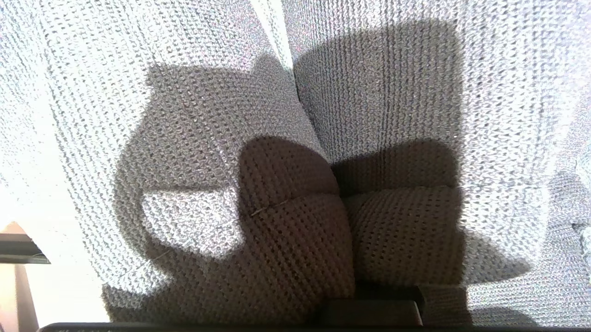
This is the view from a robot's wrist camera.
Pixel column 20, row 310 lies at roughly 0.292 m from the camera.
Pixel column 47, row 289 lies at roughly 0.292 m from the camera.
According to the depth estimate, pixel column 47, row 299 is 0.293 m from the camera.
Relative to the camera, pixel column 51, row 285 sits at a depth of 0.291 m.
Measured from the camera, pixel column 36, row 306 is 0.294 m away.
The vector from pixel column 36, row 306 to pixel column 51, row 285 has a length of 0.028 m.
